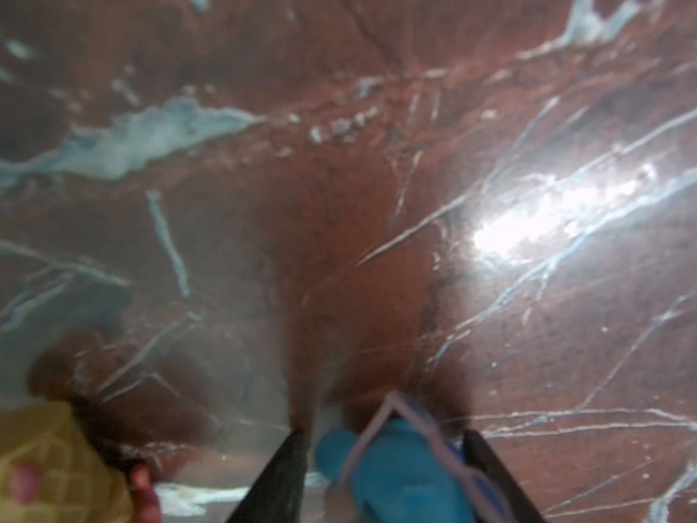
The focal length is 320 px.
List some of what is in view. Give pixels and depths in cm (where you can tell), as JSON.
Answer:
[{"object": "blue-topped toy", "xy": [401, 483]}, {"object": "tan waffle cone toy", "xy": [24, 474], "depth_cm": 7.5}]

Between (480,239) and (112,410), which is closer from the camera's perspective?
(480,239)

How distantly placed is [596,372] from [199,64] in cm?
11.1

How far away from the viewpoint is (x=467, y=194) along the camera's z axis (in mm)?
59

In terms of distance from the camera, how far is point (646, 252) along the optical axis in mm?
63

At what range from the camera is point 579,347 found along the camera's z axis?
0.076 m

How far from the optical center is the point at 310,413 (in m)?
0.091

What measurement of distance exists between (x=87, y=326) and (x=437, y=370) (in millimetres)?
82

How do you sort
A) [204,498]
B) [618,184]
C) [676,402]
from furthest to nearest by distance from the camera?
[204,498] > [676,402] > [618,184]

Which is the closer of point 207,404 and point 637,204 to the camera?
point 637,204

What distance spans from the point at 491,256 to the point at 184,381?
0.080 meters

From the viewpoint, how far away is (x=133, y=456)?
103 millimetres

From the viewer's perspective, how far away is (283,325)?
0.076 m

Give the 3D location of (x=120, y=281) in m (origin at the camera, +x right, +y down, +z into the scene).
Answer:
(-0.046, 0.004, 0.072)

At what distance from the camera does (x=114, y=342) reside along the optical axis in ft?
0.263

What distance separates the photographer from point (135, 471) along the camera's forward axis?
0.101 m

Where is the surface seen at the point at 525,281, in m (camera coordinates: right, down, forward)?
(0.040, 0.004, 0.067)

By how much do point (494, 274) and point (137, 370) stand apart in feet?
0.288
